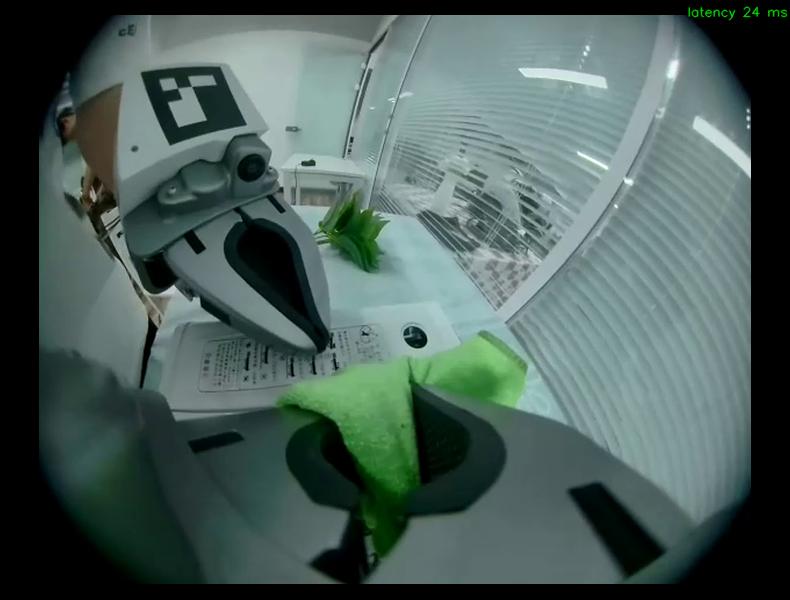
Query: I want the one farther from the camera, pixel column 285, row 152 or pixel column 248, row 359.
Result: My answer is pixel column 285, row 152.
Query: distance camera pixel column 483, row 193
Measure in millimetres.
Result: It's roughly 380 mm from the lens.
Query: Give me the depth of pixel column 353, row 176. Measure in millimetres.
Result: 1106 mm from the camera.
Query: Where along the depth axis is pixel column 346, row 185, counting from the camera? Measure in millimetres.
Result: I'd estimate 1147 mm.
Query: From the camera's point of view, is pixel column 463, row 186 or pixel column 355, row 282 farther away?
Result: Pixel column 463, row 186, it's more distant.
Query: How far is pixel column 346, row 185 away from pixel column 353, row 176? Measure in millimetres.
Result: Best guess: 82 mm.
